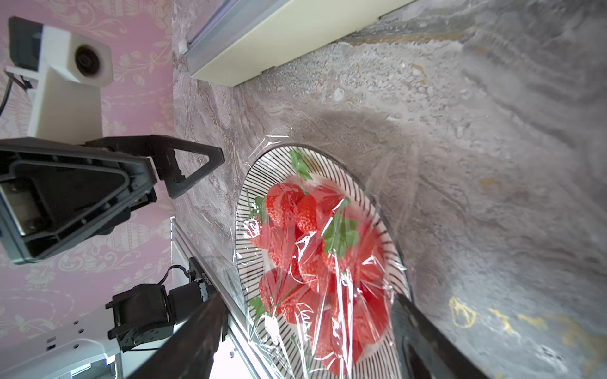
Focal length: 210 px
1. How far would the fingers have to move in a straight line to touch the plate at (263, 171)? [centimetres] Reply in plain English.
From the end effector fingertips to the plate at (263, 171) it is 13.5 cm.
